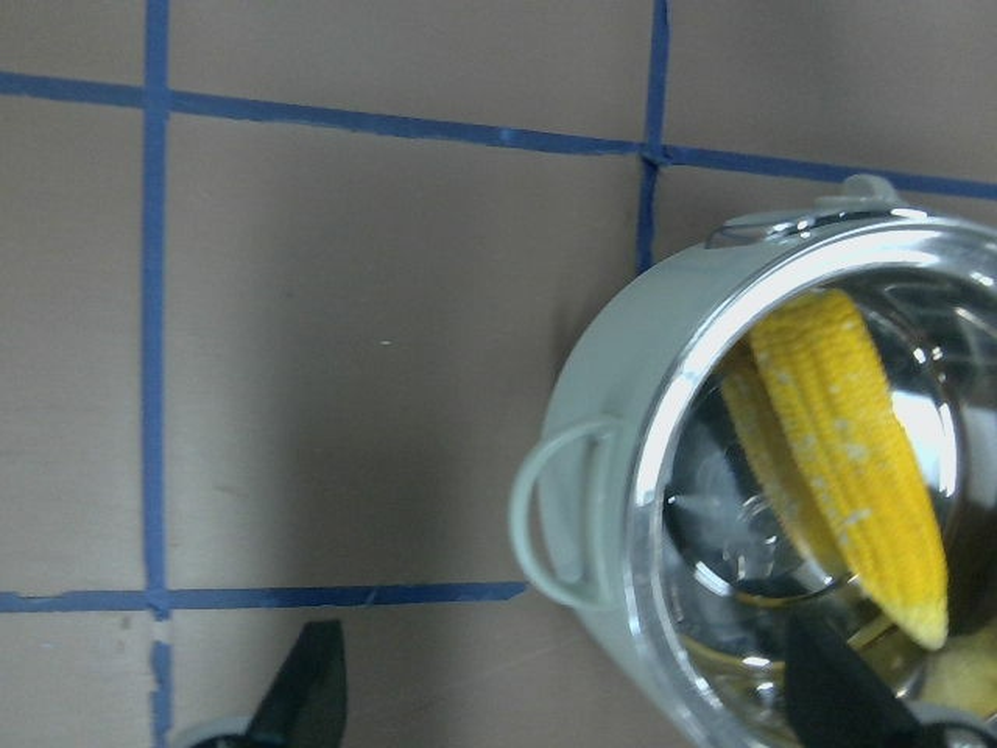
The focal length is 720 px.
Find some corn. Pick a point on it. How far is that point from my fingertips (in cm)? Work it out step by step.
Where the fingertips would meet: at (558, 635), depth ≈ 16.0 cm
Corn: at (818, 365), depth ≈ 32.3 cm
Ahead = object depth − fingertip depth = 32.3 − 16.0 = 16.3 cm
Right of the fingertips ≈ 12.9 cm
Down from the fingertips ≈ -6.2 cm
Straight-line distance = √(ahead² + right² + down²) = √(16.3² + 12.9² + (-6.2)²) = 21.7 cm
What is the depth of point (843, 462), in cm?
33.0
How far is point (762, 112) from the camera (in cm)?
40.4
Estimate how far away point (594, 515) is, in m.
0.285
